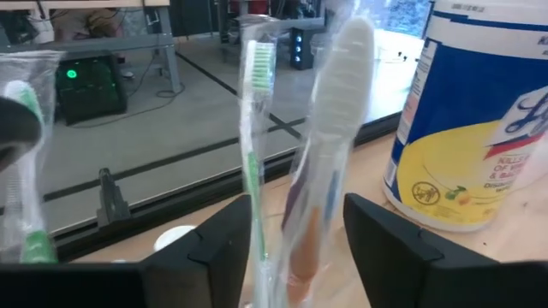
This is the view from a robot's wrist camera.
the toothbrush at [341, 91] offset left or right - right 1.2 cm
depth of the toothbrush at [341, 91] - 9.5 cm
